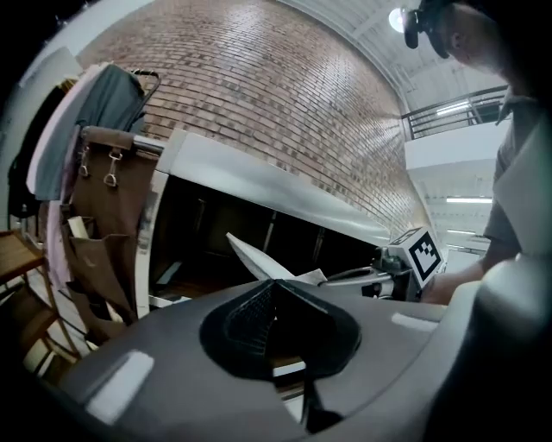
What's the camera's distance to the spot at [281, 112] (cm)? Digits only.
77.4
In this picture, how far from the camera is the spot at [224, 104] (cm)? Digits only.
63.1
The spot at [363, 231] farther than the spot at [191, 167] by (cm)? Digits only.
17.5
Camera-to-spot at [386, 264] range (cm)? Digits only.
16.1
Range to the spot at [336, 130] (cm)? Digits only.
97.0
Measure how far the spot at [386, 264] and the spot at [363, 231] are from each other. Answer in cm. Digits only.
21.8
